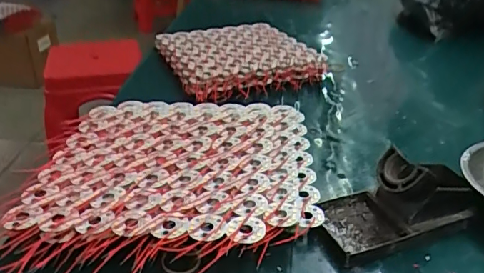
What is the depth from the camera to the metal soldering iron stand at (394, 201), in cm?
41.6
